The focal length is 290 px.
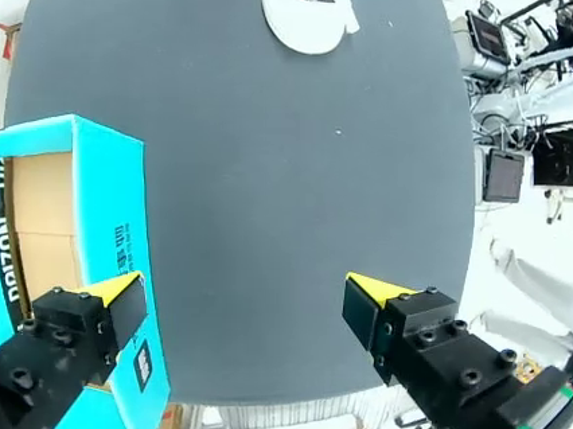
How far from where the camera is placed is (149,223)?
29.7cm

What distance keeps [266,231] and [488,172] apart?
3.171 ft

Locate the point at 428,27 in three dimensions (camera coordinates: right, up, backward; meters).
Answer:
(0.227, 0.266, -0.320)

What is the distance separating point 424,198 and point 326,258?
155 millimetres

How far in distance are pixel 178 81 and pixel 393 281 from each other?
36.9 cm

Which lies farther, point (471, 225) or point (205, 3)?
point (471, 225)

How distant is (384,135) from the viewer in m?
0.33

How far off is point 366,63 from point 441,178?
0.18 meters

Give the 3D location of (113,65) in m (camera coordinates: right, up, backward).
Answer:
(-0.205, 0.177, -0.261)

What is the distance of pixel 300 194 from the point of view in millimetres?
320

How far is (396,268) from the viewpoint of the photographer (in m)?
0.36

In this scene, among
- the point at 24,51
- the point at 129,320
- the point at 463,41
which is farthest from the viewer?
the point at 463,41

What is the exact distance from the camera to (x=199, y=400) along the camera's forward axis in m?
0.34

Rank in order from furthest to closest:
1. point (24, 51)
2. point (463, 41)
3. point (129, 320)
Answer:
point (463, 41), point (24, 51), point (129, 320)

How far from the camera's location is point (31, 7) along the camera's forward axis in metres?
0.21

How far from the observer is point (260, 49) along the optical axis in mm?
288

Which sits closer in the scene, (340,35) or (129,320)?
(129,320)

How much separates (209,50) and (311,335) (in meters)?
0.38

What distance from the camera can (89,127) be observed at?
0.521 ft

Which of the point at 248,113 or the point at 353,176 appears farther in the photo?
the point at 353,176

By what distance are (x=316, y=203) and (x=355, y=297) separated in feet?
0.73

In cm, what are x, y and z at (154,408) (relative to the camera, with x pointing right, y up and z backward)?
(-13.7, -22.8, -24.3)

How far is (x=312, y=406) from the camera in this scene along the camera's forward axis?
1.09m
